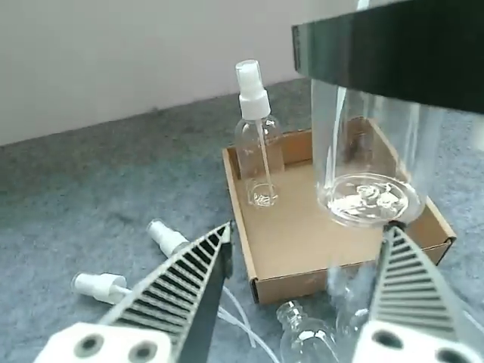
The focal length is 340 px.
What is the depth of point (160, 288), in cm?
9.8
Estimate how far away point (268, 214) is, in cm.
33.2
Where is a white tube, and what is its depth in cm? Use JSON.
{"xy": [224, 314], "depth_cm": 26.6}
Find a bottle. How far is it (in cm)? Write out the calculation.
Position in the image: (258, 131)
Edges: (235, 135), (280, 131)
Span in pixels = √((280 − 235)² + (135 − 131)²) = 45 px
True span ≈ 3.8 cm
Depth = focal length × true span / span in pixels = 340 × 3.8 / 45 = 28.7 cm
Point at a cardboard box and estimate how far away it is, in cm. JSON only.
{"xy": [291, 240], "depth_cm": 30.8}
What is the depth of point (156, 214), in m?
0.35
